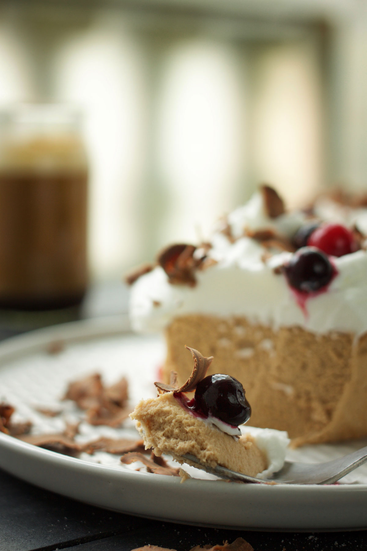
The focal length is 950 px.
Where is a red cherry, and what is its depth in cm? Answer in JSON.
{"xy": [333, 239], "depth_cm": 36.9}
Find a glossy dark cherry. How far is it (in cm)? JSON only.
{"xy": [222, 399], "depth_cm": 27.8}
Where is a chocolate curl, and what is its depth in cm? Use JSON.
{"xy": [150, 464], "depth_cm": 29.0}
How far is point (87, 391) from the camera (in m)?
0.388
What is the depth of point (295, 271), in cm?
34.6
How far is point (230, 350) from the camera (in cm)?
37.3
